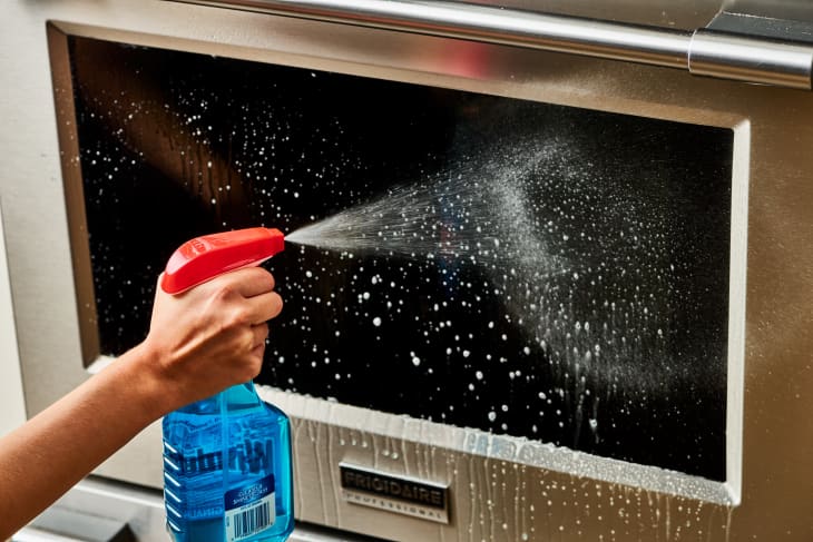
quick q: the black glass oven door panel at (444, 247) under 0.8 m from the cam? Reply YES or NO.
NO
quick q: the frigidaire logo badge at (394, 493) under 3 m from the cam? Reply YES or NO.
YES
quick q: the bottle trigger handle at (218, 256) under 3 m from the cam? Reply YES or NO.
YES
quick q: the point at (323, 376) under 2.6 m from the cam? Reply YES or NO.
YES
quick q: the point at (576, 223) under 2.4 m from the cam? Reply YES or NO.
YES
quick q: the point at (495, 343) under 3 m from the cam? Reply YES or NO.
YES
